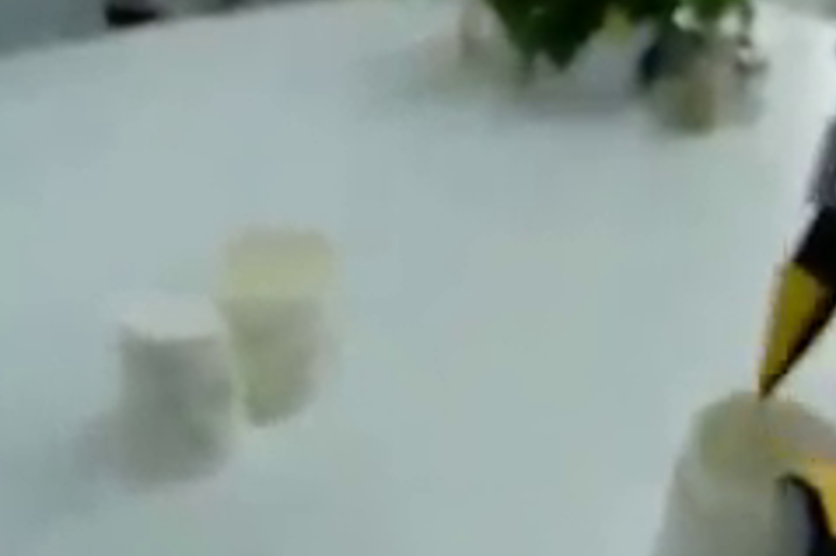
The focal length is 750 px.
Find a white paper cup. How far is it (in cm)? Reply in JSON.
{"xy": [278, 271], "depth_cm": 38.1}
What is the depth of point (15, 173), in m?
0.653
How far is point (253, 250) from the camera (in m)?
0.402
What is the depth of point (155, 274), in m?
0.516
